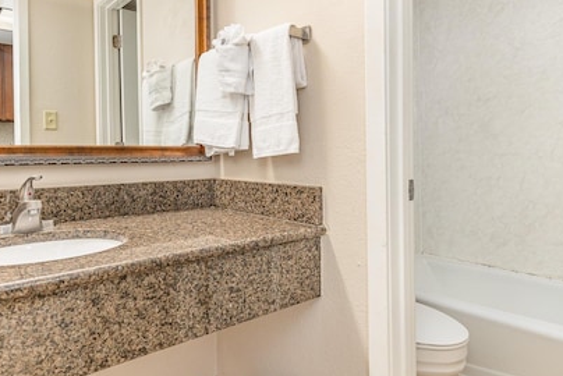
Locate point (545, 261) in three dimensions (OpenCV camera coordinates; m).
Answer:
(1.36, 0.37, 2.25)

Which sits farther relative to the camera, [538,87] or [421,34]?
[421,34]

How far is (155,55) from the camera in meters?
1.48

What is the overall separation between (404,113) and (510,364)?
1.36m

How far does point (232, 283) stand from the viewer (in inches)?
39.3

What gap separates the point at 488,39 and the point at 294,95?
171cm

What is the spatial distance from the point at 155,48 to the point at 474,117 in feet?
6.16

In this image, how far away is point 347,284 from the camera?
120 centimetres

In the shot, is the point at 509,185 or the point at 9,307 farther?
the point at 509,185

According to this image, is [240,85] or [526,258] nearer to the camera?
[240,85]

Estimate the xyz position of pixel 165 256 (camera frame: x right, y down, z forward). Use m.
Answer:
(-0.25, 0.15, 0.86)

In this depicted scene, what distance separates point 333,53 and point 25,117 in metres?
0.97

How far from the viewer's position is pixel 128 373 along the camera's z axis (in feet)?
4.69

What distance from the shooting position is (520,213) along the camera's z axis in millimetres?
2315

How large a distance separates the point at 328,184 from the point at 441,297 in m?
1.24

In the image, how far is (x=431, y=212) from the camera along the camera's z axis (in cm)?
268

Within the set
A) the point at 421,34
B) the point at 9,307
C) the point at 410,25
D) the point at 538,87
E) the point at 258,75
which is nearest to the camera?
the point at 9,307

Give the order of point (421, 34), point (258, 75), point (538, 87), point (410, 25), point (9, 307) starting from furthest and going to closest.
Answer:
1. point (421, 34)
2. point (538, 87)
3. point (258, 75)
4. point (410, 25)
5. point (9, 307)

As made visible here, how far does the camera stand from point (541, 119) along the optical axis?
2.20 m

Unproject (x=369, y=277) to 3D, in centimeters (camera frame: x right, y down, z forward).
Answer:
(24, 24, 114)

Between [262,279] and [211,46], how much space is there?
0.96 metres

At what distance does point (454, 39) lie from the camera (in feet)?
8.08

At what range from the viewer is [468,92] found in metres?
2.44
